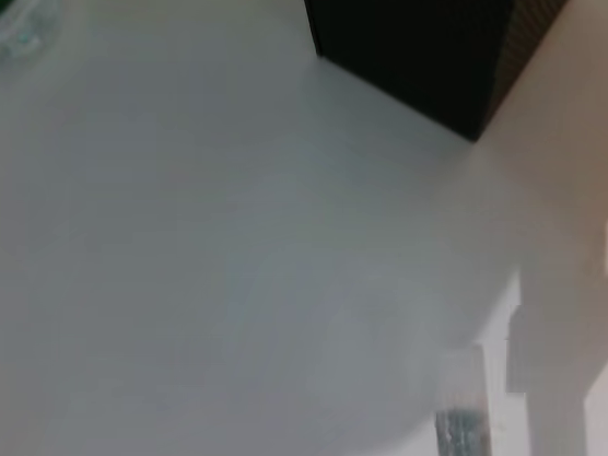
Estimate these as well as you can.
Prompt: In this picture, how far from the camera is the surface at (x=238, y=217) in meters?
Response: Its depth is about 0.247 m.

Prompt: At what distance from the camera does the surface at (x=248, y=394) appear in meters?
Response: Depth: 0.230 m.

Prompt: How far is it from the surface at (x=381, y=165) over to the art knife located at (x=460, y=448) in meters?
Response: The distance is about 0.102 m.

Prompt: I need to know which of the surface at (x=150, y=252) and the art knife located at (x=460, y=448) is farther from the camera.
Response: The surface at (x=150, y=252) is further.

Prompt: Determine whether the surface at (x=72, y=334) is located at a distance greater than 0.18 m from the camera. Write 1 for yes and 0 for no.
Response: 1

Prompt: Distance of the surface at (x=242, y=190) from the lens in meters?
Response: Depth: 0.249 m.

